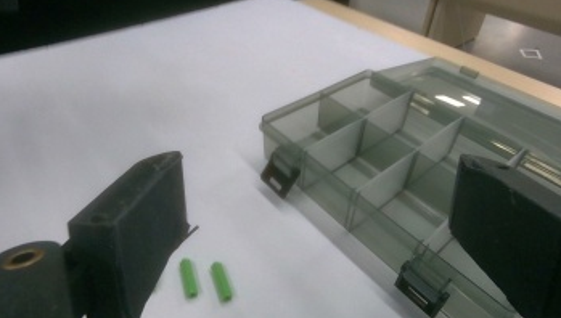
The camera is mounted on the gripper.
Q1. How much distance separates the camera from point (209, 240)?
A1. 23.5cm

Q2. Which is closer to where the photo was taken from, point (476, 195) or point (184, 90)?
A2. point (476, 195)

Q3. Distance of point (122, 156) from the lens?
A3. 29.4cm

